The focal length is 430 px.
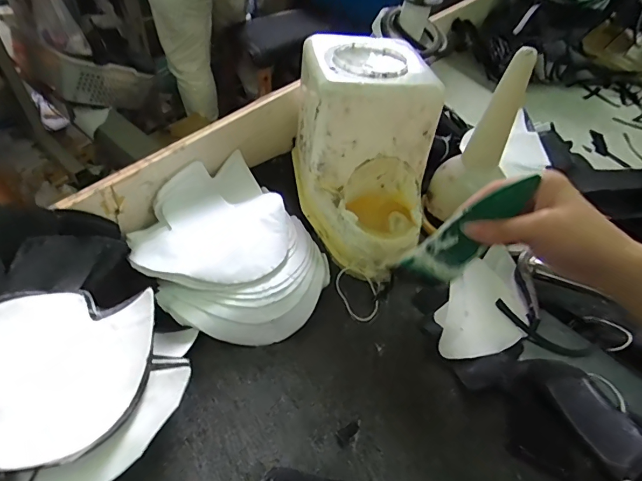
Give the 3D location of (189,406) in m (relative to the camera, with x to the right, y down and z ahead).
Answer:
(-0.110, 0.139, 0.354)

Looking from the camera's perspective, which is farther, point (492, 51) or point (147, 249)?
point (492, 51)

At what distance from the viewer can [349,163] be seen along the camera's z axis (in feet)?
1.557

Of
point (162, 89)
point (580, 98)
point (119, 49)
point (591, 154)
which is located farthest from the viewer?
point (162, 89)

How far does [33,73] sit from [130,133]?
387 mm

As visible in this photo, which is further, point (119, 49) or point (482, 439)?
point (119, 49)

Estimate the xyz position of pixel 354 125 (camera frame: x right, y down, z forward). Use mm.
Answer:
(34, -119, 446)

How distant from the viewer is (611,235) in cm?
31.9

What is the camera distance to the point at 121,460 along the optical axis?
291 millimetres

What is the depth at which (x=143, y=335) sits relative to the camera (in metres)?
0.346

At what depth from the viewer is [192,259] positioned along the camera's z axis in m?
0.402

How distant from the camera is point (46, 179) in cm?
152.5

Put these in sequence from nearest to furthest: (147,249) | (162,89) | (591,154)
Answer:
(147,249)
(591,154)
(162,89)

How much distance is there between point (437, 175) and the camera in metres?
0.528

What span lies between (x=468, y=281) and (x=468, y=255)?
102mm

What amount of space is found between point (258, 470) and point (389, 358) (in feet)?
0.495

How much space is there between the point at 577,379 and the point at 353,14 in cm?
160.2

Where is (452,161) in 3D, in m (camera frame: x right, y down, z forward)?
(0.156, -0.095, 0.518)

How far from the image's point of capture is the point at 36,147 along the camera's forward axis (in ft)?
5.203

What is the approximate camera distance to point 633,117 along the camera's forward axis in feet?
2.393

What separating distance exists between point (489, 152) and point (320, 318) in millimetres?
279

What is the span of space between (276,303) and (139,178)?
198 mm
